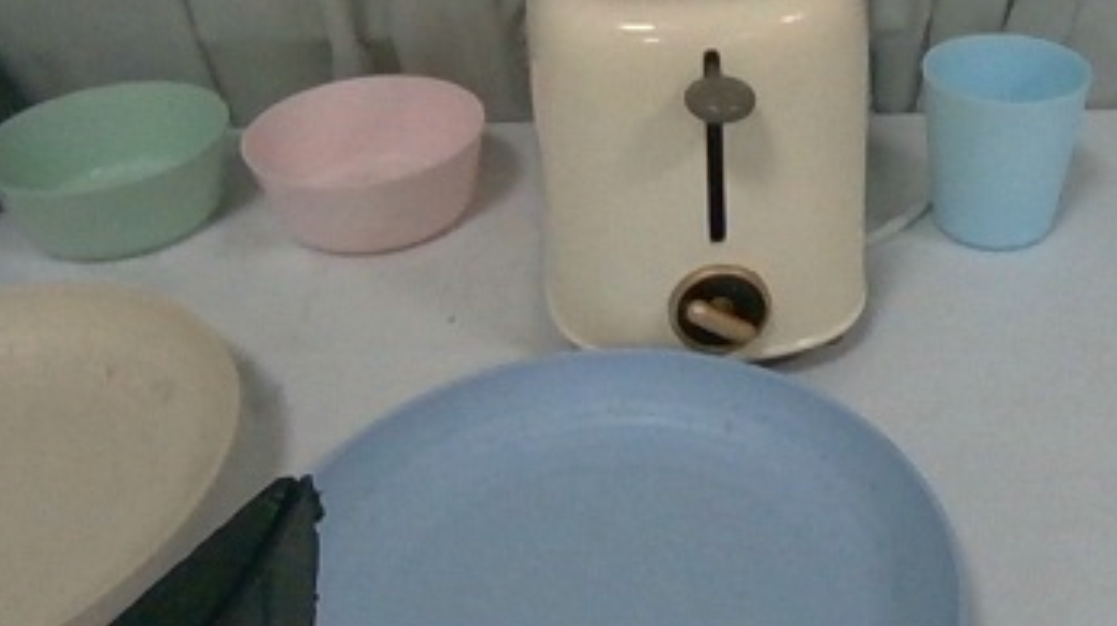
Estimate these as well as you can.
After the wrist spins the camera half a turn around its viewing axis, where would the toaster near (702,91) be relative to the light blue cup near (995,166): left or right?
Right
Which side of the frame, left or right, would you cut away to lose the toaster near (702,91) while keeping the light blue cup near (995,166)?
Left
